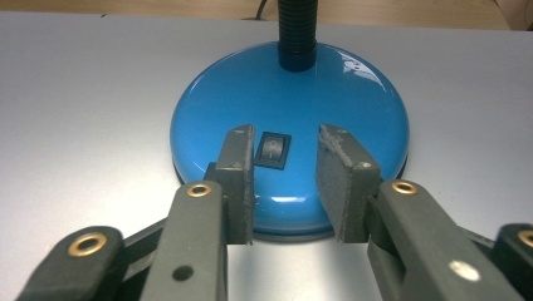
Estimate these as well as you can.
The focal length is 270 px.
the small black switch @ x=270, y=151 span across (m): 0.015
